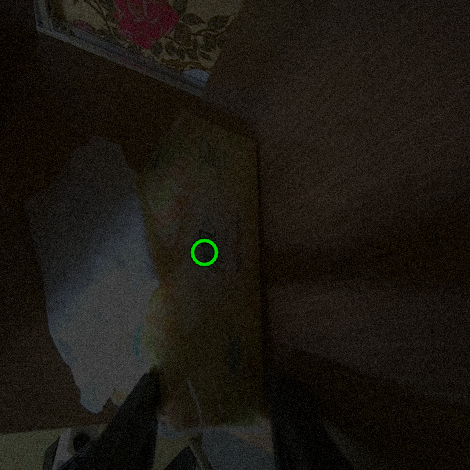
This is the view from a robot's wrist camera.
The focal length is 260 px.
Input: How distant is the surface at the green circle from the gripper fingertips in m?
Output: 0.047
